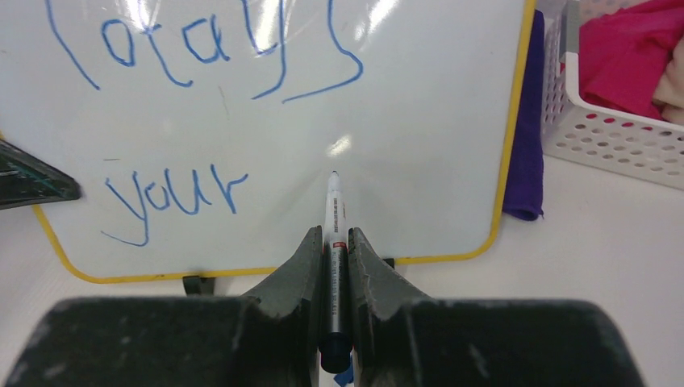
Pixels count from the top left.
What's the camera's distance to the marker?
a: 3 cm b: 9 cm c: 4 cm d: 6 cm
b
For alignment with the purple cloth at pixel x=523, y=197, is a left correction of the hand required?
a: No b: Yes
a
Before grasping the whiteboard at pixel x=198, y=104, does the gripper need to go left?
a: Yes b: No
a
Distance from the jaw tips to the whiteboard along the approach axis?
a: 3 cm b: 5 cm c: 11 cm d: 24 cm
c
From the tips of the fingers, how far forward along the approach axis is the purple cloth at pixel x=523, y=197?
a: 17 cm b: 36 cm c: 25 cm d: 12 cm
d
